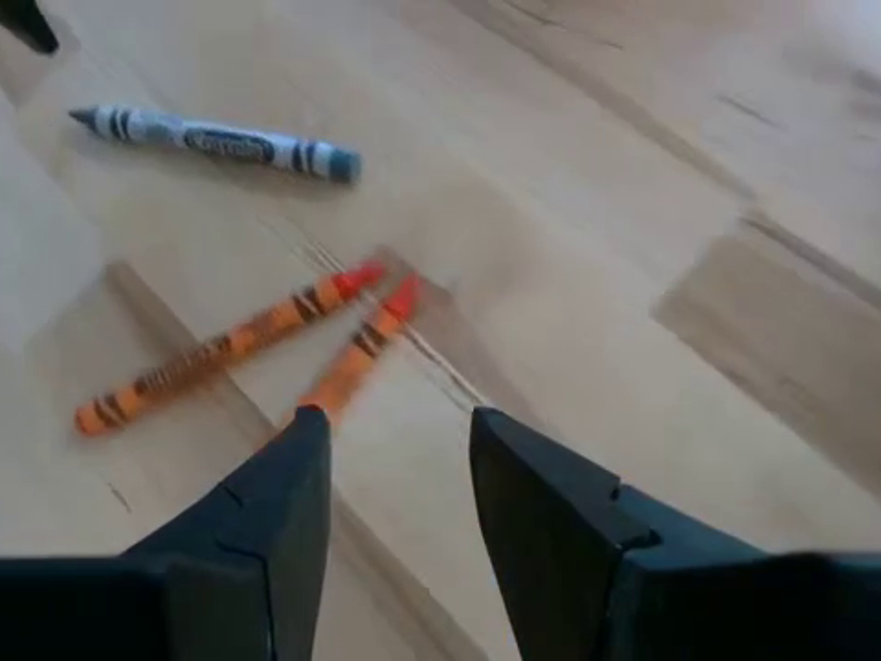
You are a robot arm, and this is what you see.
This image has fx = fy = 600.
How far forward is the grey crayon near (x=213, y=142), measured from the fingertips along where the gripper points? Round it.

Still 9 centimeters.

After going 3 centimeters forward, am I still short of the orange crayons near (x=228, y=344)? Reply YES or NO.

YES

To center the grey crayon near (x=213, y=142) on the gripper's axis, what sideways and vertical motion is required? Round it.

Jog 5 centimeters to the left and 5 centimeters up.

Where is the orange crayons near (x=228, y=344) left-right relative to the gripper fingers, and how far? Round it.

Probably 4 centimeters to the left.

